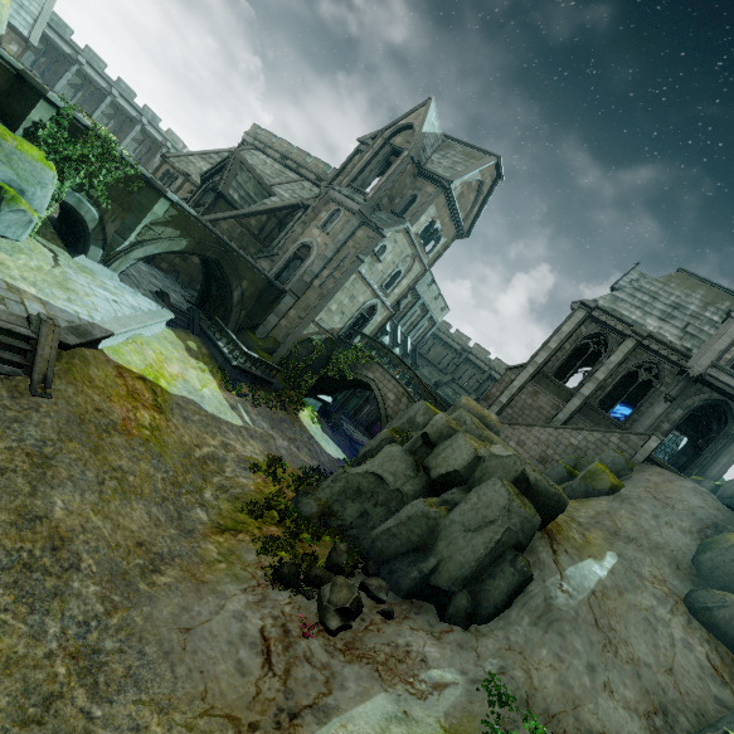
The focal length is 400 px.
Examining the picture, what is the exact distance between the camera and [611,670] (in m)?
9.89

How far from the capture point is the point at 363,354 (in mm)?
28665

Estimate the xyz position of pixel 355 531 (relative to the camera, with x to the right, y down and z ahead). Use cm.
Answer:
(-41, 572, 1396)

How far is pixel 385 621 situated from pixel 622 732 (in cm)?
542

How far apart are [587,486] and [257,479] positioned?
47.2 ft

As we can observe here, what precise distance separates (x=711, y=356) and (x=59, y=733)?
96.0ft

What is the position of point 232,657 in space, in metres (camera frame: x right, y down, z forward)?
(-2.65, 5.69, 7.79)

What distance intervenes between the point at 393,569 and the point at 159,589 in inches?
241

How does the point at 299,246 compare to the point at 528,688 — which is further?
the point at 299,246

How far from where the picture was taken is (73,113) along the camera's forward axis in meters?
15.0

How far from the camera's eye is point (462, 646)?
9.55m

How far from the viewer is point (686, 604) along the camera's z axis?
12690 millimetres

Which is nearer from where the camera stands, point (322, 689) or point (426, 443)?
point (322, 689)

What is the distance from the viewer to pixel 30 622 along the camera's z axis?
20.1ft

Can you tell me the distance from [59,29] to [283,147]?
2690 cm

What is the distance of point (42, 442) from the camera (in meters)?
8.85

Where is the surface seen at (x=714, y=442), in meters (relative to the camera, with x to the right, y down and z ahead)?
(19.02, 4.13, 22.54)

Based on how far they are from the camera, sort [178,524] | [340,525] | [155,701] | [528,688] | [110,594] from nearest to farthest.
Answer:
[155,701], [110,594], [528,688], [178,524], [340,525]

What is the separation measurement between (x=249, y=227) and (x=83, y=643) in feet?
98.6

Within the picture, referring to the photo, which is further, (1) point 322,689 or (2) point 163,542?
(2) point 163,542

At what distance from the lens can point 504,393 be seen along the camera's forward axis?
87.8ft

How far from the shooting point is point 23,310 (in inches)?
434

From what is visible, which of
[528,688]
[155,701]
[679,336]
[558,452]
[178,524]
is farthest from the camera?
[679,336]
